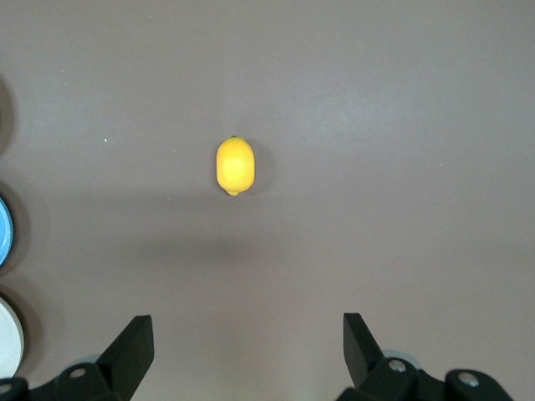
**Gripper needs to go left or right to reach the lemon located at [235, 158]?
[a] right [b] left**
[b] left

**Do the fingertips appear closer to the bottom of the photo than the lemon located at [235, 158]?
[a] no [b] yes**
[b] yes

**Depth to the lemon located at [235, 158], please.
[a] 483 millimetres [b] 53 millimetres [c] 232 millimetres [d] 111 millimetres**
[a] 483 millimetres

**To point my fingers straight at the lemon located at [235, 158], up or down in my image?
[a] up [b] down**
[a] up

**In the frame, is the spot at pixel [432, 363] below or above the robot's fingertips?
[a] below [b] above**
[a] below

